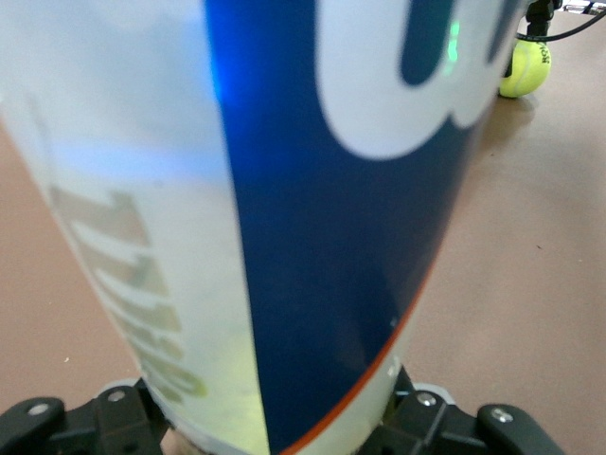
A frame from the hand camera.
The z-distance from the camera to point (415, 336) is 211 mm.
Taking point (280, 147) as the reference, point (397, 326) is farther away by 31 mm.
Between point (106, 350) and point (465, 292), the one closer to the camera is point (106, 350).
Looking through the camera, point (46, 113) is about 51 mm away.
